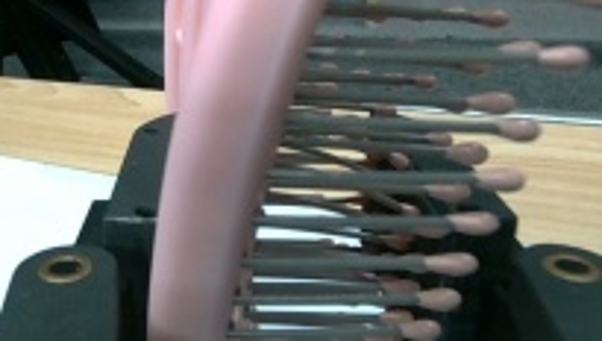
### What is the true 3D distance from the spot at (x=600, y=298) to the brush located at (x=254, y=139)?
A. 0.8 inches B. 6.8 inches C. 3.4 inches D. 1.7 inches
D

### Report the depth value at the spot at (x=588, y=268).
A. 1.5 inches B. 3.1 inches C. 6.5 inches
B

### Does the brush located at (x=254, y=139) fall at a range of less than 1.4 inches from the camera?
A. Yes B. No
B

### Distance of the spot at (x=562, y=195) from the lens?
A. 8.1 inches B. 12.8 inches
B

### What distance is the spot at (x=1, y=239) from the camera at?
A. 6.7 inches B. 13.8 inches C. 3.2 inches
B

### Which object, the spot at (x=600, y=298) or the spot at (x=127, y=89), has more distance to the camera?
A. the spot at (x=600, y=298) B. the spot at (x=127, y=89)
B

